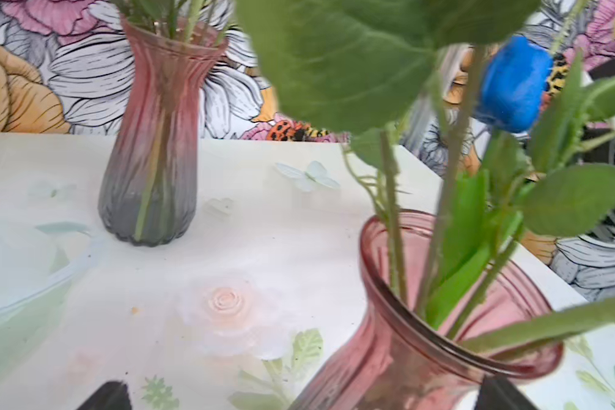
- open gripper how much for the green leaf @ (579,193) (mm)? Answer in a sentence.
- To grasp the green leaf @ (579,193), the gripper must open about 28 mm.
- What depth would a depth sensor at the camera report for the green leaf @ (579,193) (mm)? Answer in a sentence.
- The green leaf @ (579,193) appears at a camera distance of 180 mm.
